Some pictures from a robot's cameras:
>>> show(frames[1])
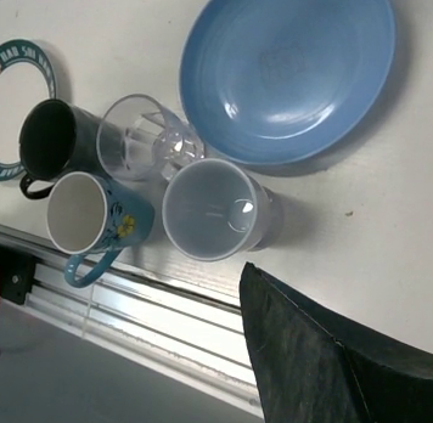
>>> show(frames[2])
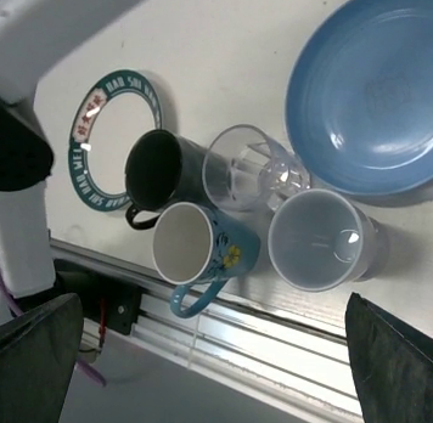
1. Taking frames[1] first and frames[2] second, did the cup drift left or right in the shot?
right
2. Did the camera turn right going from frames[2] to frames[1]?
yes
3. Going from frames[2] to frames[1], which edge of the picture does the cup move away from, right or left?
right
